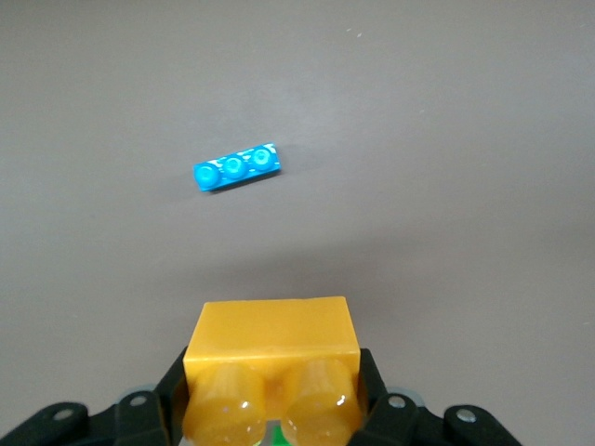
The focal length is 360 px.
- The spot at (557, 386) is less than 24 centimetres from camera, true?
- nope
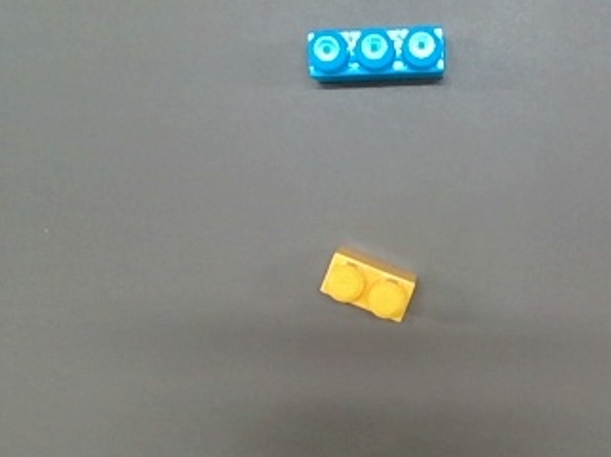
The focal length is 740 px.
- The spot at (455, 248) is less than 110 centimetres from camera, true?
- yep
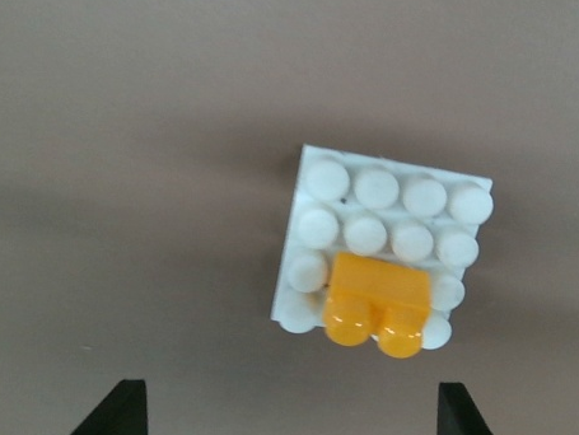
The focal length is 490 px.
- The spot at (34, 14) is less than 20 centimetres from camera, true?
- nope
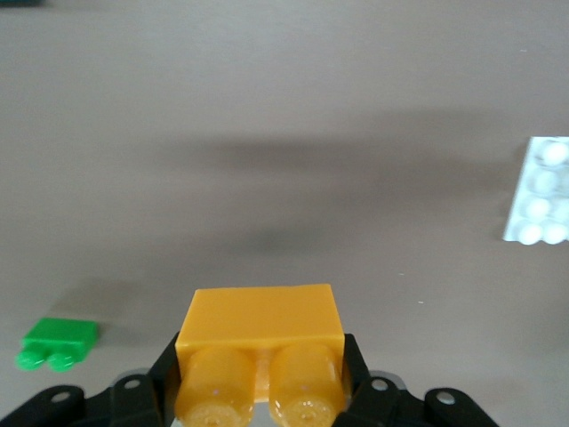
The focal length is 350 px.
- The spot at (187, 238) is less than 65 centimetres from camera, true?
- yep
